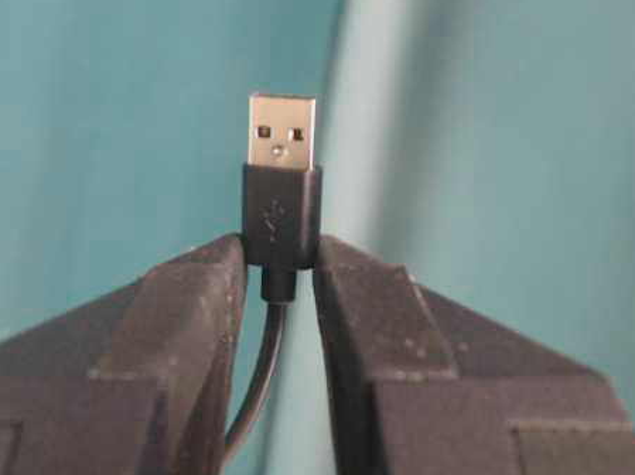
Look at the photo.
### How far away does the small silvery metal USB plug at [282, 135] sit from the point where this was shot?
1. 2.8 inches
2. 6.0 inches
2.

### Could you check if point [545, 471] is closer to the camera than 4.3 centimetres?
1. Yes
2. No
2.

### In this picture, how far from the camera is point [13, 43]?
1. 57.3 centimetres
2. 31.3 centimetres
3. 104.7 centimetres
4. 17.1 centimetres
2.

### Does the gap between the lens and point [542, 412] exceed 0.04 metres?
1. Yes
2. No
1.

